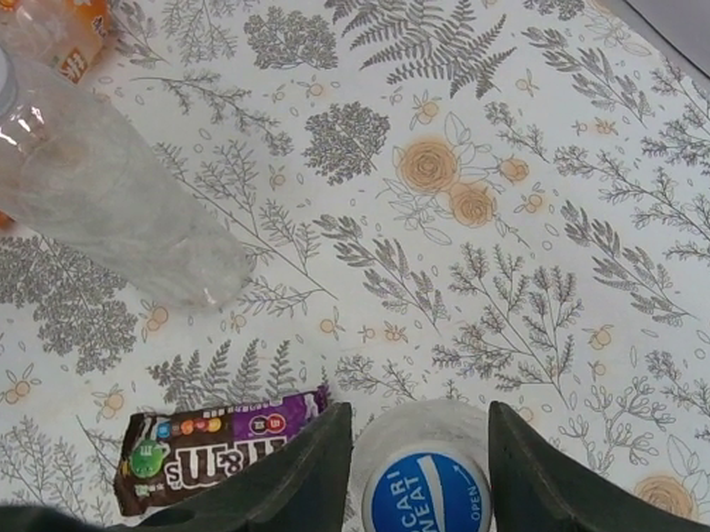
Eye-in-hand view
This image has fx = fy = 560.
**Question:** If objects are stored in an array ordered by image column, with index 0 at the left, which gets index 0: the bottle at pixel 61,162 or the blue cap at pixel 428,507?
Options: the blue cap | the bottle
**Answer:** the bottle

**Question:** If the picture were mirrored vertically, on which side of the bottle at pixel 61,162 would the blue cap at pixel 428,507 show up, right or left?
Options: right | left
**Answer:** right

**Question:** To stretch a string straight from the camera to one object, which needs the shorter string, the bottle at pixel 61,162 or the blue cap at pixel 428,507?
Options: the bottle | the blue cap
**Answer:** the blue cap

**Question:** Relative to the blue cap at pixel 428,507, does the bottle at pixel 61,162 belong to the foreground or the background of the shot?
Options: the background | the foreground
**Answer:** the background

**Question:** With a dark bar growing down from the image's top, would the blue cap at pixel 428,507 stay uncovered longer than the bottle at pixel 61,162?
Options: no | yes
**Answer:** yes

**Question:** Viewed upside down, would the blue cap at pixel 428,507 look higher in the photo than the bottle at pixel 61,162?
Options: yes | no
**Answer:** yes

